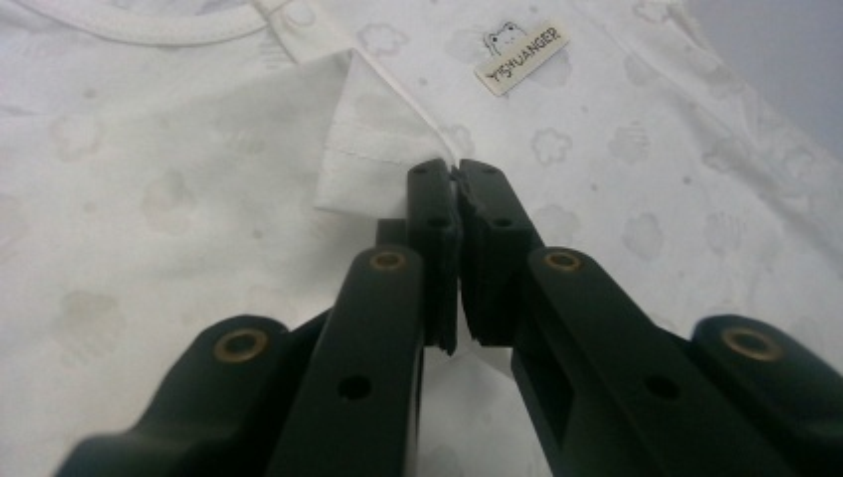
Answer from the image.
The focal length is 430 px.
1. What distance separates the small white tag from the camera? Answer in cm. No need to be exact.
16
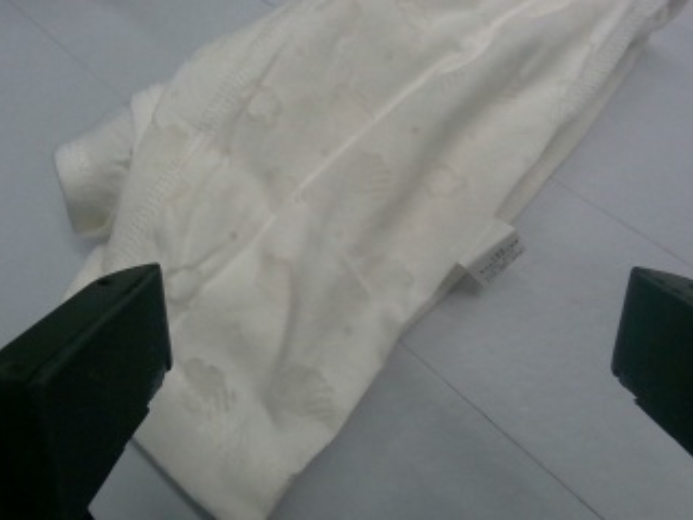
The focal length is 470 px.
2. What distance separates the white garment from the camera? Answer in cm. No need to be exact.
16
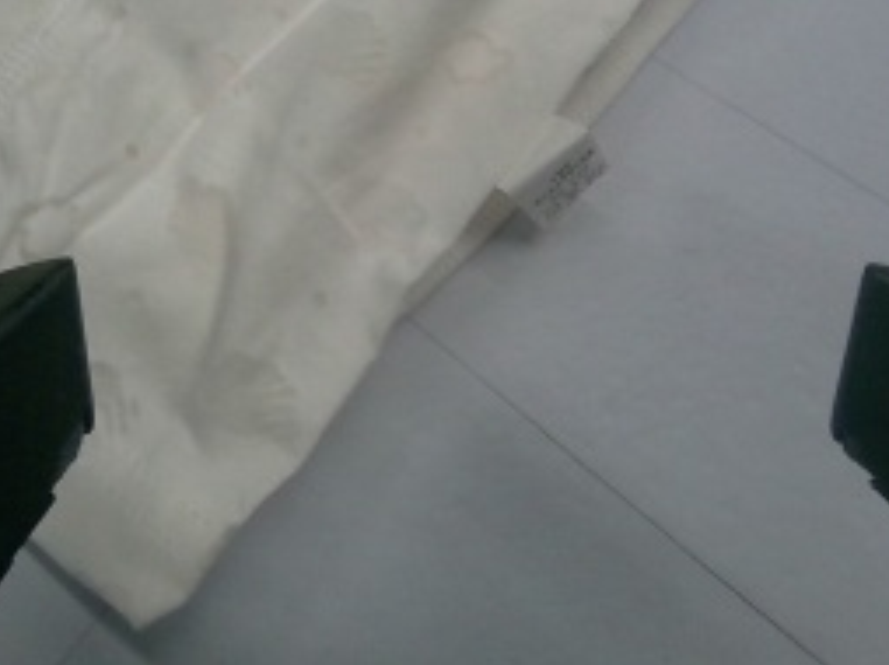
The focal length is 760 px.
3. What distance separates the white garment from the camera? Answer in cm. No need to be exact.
16
